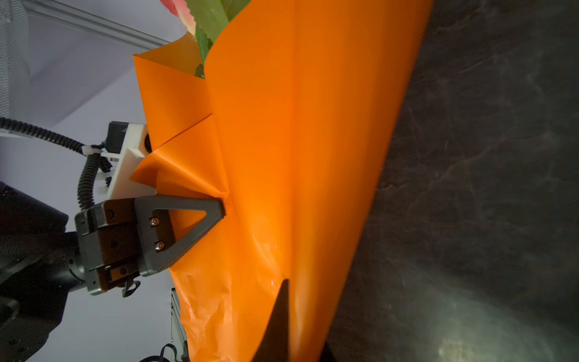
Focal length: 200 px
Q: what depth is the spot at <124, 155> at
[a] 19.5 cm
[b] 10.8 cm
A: [a]
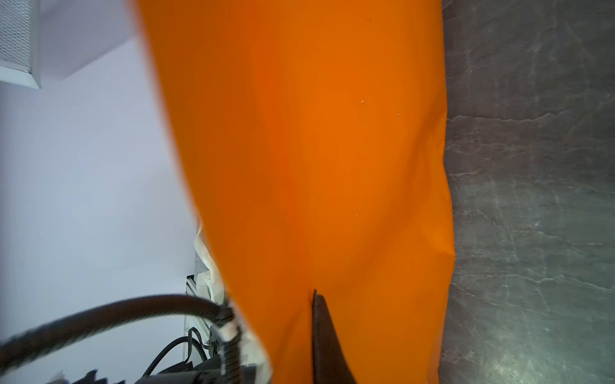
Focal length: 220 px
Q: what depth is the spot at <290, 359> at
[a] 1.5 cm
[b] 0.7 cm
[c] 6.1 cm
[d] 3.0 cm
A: [c]
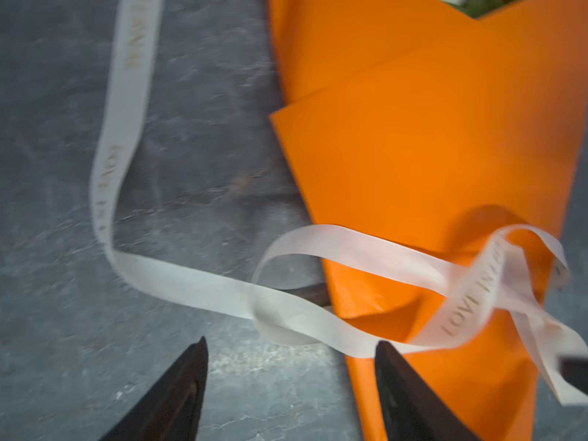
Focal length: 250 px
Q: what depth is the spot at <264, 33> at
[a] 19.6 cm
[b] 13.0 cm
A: [a]
